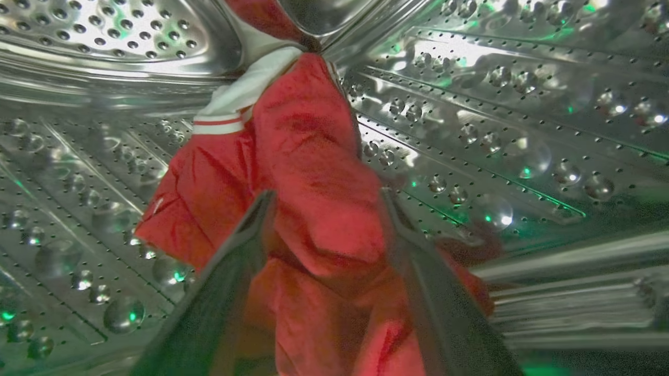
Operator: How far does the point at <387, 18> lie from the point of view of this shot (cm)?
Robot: 26.1 cm
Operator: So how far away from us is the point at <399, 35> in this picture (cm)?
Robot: 26.7 cm
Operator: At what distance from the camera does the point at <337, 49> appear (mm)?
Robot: 277 mm
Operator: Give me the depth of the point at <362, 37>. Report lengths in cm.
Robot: 27.3 cm
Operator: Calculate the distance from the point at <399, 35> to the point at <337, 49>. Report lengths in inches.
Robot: 2.6 in
